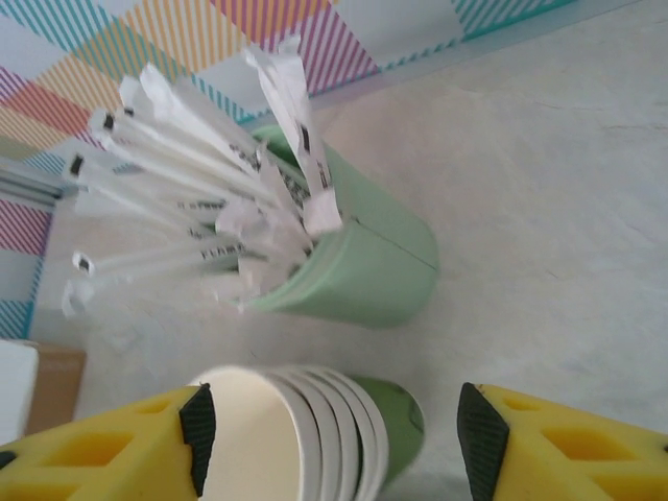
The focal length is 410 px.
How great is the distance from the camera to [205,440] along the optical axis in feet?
0.290

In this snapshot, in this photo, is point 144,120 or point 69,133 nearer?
point 144,120

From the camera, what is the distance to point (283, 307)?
22.4cm

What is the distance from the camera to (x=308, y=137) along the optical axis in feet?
0.543

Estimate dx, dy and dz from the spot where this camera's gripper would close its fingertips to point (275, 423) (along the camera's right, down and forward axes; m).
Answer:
(-0.025, 0.040, 0.086)

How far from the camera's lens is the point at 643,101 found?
10.75 inches

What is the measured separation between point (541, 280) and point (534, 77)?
159 millimetres

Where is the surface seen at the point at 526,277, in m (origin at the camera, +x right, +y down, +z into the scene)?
(0.139, 0.018, 0.288)

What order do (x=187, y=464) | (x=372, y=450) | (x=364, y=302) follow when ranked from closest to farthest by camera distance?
(x=187, y=464) → (x=372, y=450) → (x=364, y=302)

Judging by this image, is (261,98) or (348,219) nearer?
(348,219)

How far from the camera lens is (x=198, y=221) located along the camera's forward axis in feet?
0.810

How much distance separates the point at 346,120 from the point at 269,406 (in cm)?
30.8

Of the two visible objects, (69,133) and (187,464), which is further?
(69,133)

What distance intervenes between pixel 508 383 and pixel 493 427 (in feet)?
0.762

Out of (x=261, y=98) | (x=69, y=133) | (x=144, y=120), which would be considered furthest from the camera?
(x=69, y=133)

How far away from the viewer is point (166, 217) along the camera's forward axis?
23.3 cm

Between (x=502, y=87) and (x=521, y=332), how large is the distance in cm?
19.5

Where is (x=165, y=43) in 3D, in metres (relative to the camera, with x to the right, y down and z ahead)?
(-0.159, -0.203, 0.396)

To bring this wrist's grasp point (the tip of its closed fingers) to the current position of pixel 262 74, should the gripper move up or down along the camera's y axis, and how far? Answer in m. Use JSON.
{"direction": "up", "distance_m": 0.112}

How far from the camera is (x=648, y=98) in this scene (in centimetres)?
27.1

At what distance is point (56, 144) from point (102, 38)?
286mm

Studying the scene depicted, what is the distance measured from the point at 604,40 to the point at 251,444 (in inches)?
13.97

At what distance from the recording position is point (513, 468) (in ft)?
0.218

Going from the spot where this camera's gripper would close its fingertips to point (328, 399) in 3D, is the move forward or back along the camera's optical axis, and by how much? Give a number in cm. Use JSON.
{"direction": "forward", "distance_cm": 10.0}

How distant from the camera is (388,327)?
333 mm

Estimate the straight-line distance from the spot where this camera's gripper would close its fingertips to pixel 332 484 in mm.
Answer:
100

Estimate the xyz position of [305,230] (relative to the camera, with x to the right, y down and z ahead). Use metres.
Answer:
(-0.010, -0.009, 0.169)
